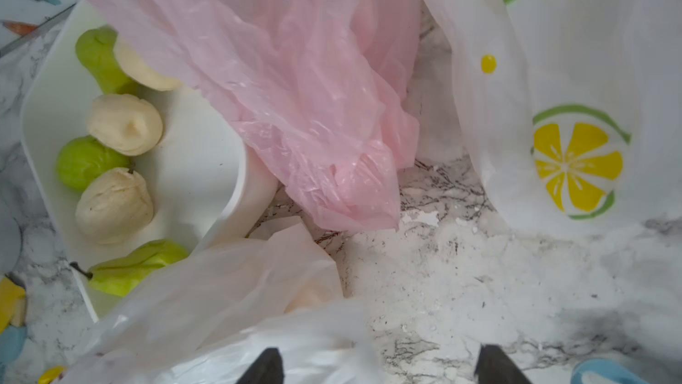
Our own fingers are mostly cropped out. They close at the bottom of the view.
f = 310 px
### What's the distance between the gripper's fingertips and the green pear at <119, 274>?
12.7 inches in a straight line.

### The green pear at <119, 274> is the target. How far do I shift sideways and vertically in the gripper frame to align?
Move 9.8 inches left and 4.4 inches down.

